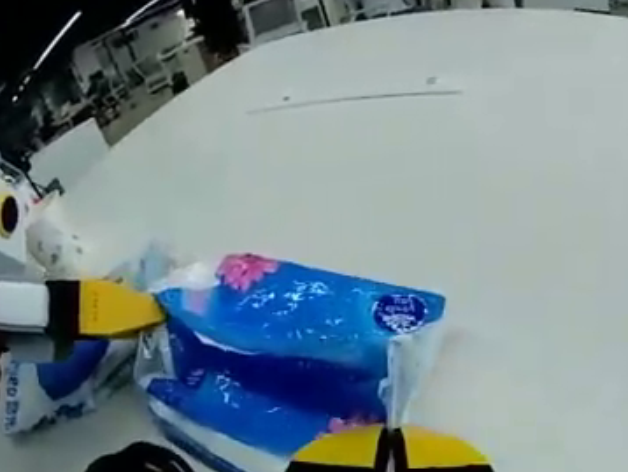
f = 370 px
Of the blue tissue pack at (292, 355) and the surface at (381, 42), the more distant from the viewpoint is the surface at (381, 42).
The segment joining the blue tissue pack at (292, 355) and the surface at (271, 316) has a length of 23 mm.
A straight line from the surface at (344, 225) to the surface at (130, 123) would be 4937 mm long.
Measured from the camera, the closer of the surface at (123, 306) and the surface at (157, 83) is the surface at (123, 306).
